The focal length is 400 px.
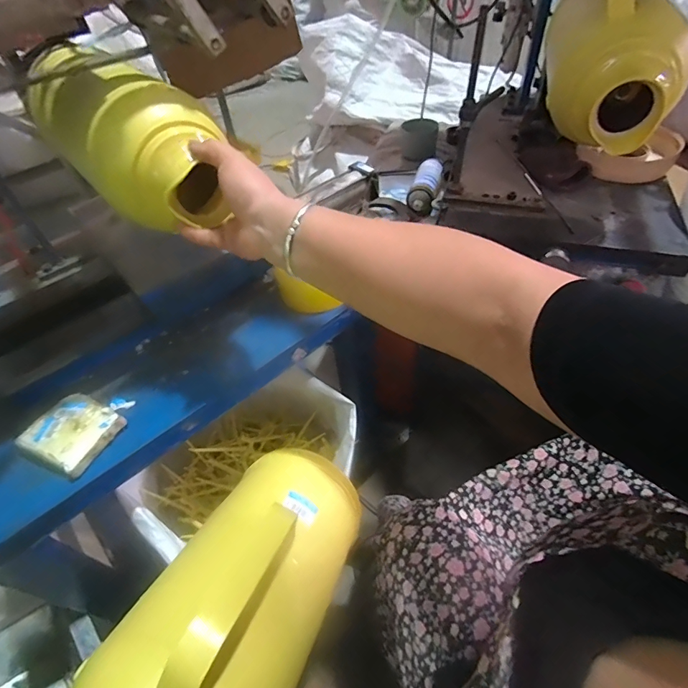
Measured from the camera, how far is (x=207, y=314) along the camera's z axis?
2.074ft

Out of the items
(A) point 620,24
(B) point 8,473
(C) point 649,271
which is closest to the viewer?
(A) point 620,24

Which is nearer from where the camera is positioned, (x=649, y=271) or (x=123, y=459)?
(x=123, y=459)

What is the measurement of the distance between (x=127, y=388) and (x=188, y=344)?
0.10m

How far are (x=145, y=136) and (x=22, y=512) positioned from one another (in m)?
0.44

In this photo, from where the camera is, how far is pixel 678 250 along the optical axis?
56.4 cm

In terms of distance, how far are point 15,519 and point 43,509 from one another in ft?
0.09

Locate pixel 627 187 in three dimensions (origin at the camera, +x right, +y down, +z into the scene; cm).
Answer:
(46.9, -26.0, 67.0)

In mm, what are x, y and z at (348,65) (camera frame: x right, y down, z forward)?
(16, -953, 1385)

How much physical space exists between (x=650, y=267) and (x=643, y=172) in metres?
0.19

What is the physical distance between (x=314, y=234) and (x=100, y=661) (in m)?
0.35

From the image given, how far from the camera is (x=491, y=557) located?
46.8cm

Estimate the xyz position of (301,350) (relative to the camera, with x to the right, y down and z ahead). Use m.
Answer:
(-0.065, 0.010, 0.614)

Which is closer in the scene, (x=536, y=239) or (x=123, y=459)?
(x=123, y=459)

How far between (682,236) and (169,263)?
0.76m

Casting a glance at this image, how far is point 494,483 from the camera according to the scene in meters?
0.53

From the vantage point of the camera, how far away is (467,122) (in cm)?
60.5

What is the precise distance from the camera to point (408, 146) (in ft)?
3.66

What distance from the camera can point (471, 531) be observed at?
473 mm

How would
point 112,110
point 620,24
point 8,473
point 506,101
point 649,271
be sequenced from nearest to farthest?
point 112,110 < point 620,24 < point 8,473 < point 649,271 < point 506,101

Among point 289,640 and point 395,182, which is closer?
point 289,640

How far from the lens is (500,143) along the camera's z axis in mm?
812

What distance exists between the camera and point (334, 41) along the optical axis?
4.443ft
